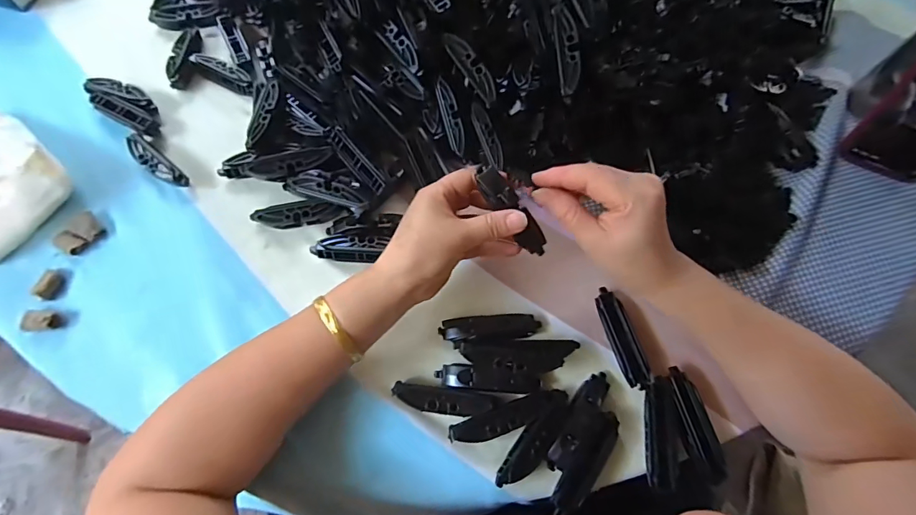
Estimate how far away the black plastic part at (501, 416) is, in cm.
33.4
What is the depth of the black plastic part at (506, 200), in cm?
33.7
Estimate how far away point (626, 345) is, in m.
0.349
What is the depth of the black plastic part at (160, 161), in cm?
40.8
